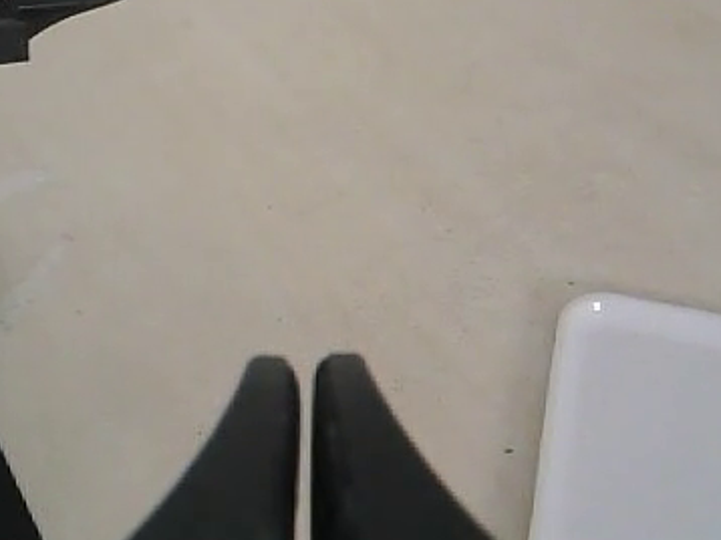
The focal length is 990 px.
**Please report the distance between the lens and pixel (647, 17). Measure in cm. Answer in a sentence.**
Relative to the camera, pixel (647, 17) sits at a depth of 84.9 cm.

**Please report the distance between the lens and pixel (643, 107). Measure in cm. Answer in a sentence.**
Relative to the camera, pixel (643, 107) sits at a depth of 76.4 cm.

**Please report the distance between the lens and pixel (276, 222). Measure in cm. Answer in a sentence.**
Relative to the camera, pixel (276, 222) sits at a depth of 68.6 cm.

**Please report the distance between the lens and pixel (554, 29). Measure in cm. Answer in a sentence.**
Relative to the camera, pixel (554, 29) sits at a depth of 83.7 cm.

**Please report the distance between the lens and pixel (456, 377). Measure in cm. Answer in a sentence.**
Relative to the camera, pixel (456, 377) sits at a depth of 59.7 cm.

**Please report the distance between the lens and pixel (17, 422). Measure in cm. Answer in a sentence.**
Relative to the camera, pixel (17, 422) sits at a depth of 58.0 cm.

